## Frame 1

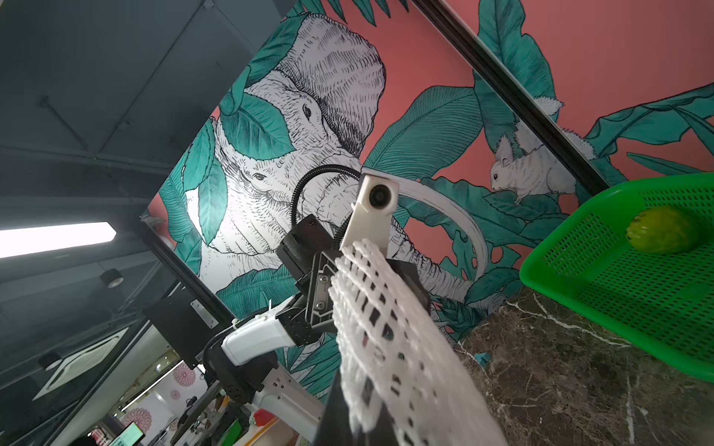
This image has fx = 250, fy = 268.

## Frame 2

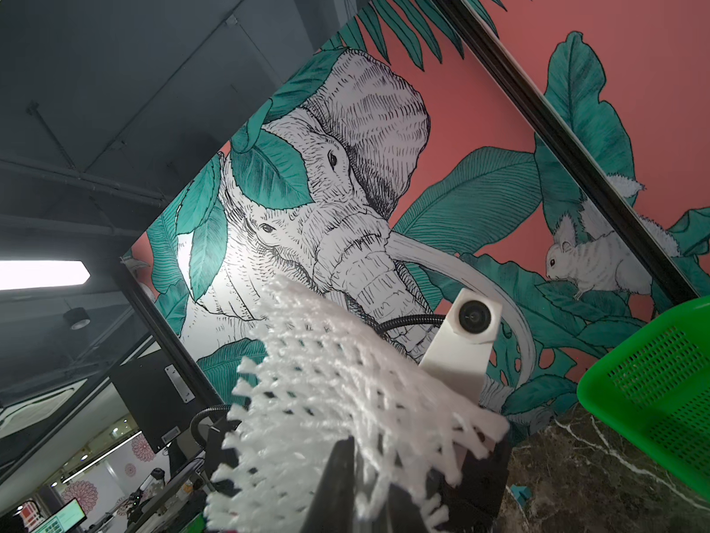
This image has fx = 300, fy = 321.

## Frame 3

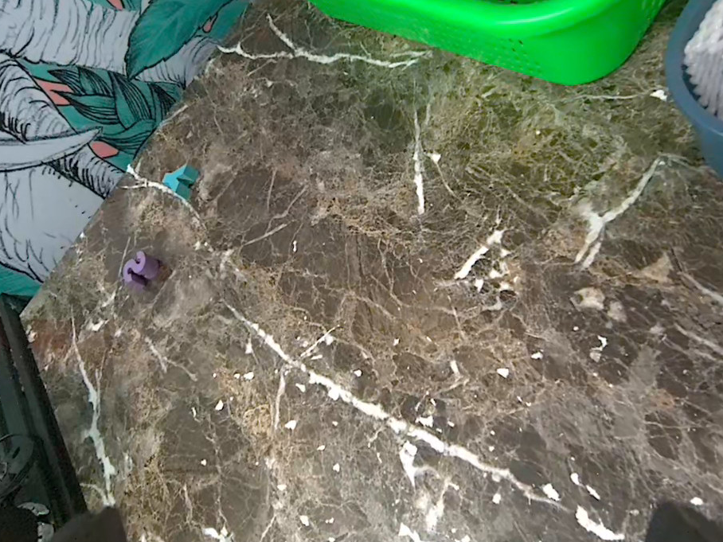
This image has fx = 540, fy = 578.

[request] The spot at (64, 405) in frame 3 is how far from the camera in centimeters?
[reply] 49.4
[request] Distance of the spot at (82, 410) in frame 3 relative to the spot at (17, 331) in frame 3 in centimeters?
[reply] 16.6
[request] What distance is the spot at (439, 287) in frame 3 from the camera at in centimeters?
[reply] 33.5
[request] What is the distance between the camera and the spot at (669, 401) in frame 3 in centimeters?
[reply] 25.0
